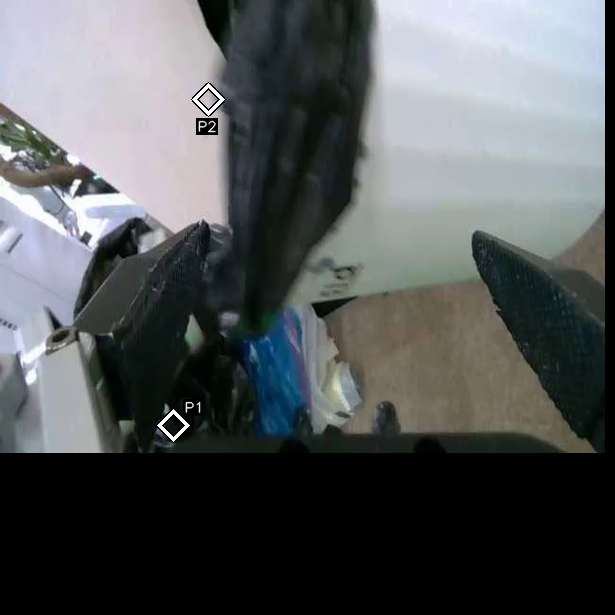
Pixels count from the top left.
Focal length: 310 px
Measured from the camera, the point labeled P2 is 55.4 cm away.
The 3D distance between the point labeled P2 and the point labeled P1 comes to 48.7 cm.
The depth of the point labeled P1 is 61.6 cm.
